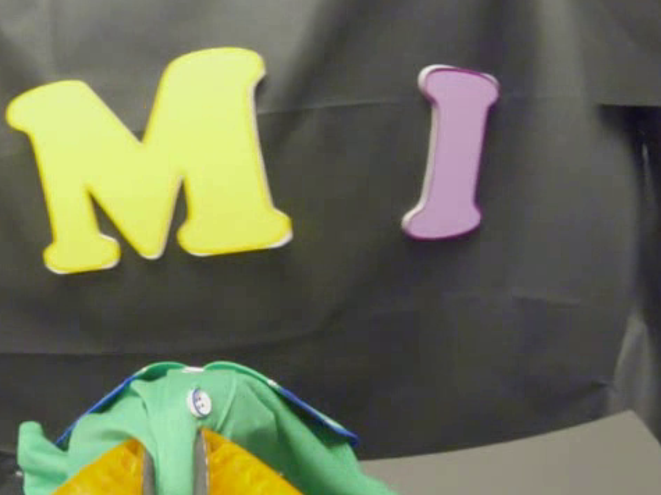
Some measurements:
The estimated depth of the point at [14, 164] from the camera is 53 centimetres.
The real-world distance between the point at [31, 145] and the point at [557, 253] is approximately 87 centimetres.
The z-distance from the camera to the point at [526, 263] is 74 centimetres.
